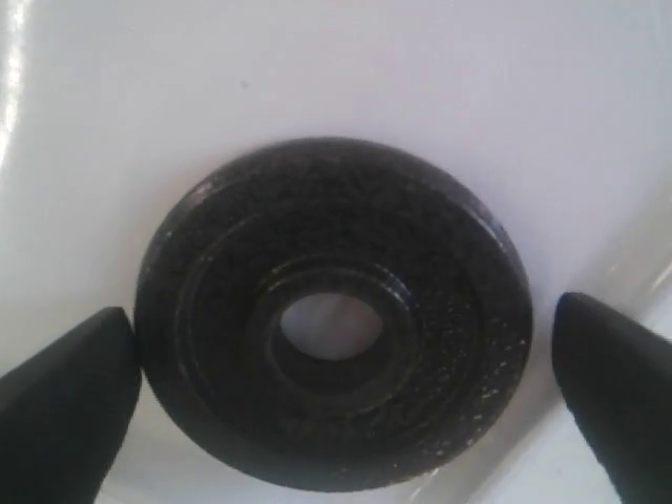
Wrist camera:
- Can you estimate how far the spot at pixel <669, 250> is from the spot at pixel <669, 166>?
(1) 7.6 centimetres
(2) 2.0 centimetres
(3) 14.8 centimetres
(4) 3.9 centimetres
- (2)
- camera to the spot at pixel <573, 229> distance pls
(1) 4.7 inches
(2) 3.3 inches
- (1)
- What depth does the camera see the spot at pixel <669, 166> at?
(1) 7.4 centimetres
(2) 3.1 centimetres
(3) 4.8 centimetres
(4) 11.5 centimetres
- (4)
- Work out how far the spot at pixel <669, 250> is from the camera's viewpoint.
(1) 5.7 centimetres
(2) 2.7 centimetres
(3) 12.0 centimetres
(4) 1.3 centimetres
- (3)
